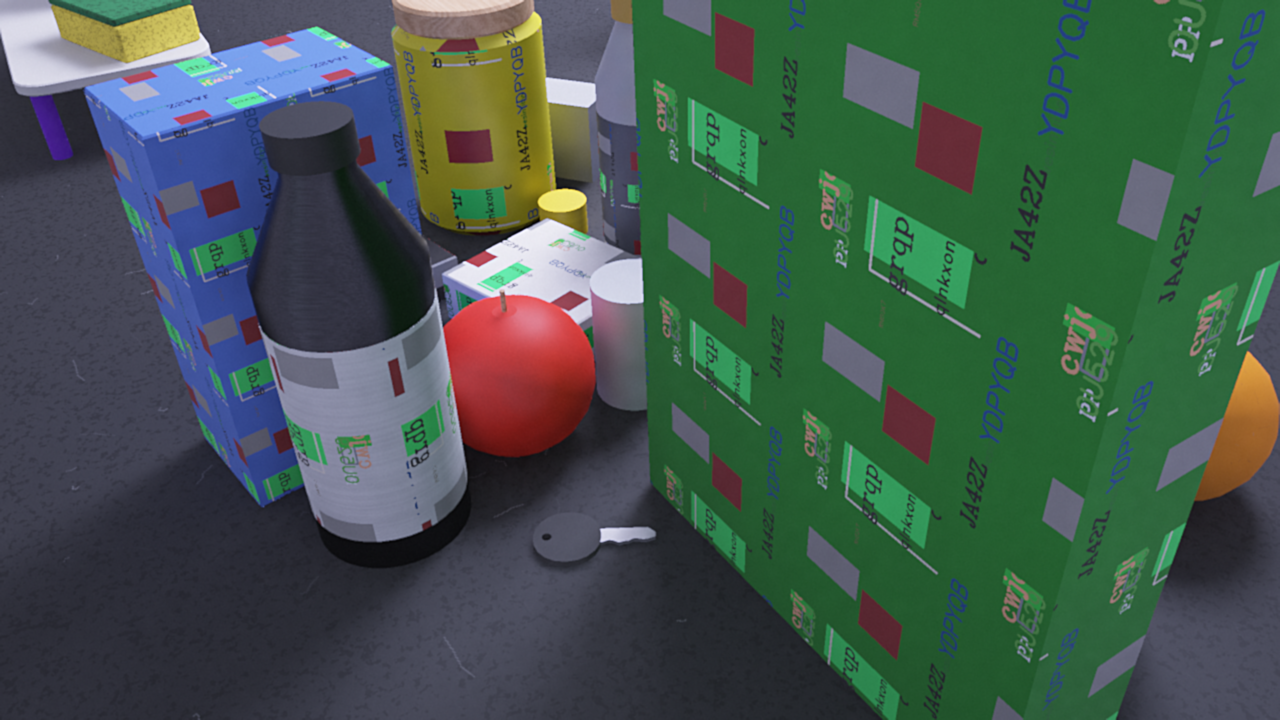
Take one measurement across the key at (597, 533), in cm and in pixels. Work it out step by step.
Real span ≈ 4.4 cm
Edge pixels: (534, 544), (641, 527)
Apparent span = √((641 - 534)² + (544 - 527)²) = 108 px
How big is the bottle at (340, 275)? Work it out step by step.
Real span ≈ 18.1 cm
Edge pixels: (292, 105), (421, 559)
Apparent span = √((421 - 292)² + (559 - 105)²) = 472 px
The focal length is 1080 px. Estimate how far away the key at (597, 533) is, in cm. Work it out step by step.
Depth = focal length · real span / apparent span = 1080 · 4.4 / 108 = 44.0 cm
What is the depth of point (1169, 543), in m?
0.29
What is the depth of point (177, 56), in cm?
74.5
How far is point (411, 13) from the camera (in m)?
0.57
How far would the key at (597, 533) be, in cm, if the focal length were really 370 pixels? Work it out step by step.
Depth = focal length · real span / apparent span = 370 · 4.4 / 108 = 15.1 cm
